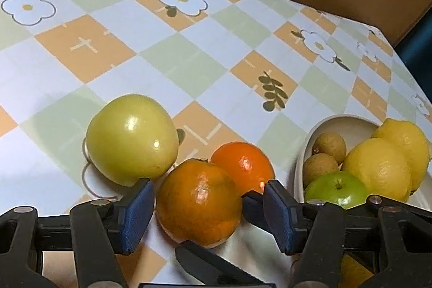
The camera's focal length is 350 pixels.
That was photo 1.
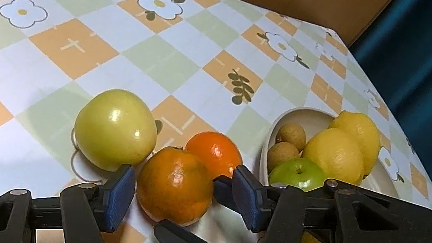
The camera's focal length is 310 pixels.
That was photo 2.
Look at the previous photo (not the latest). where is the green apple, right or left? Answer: left
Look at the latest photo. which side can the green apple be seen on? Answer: left
